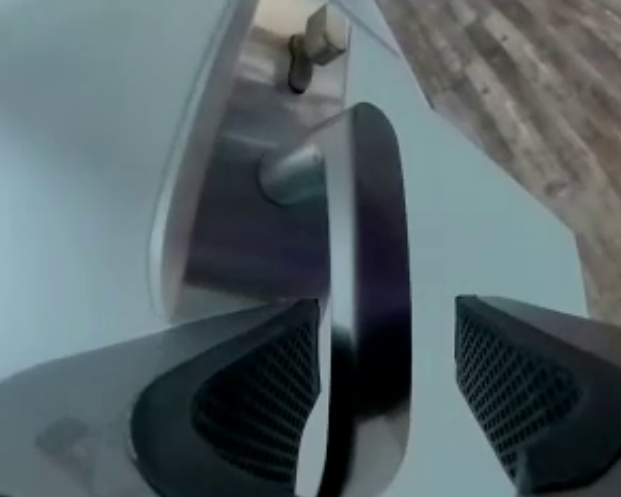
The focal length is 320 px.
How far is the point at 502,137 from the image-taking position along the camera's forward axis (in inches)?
37.69

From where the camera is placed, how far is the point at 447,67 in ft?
3.866

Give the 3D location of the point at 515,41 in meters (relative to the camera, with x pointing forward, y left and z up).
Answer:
(0.920, -0.804, 0.789)

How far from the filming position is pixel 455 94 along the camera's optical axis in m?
1.131

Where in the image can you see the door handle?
[370,210]

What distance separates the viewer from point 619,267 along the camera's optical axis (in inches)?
25.52

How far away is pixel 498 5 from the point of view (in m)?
0.982

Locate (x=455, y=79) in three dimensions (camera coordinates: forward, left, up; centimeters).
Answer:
(113.9, -60.9, 69.9)

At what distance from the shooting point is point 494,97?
3.241ft

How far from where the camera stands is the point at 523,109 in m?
0.892

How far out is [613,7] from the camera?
60.5 cm
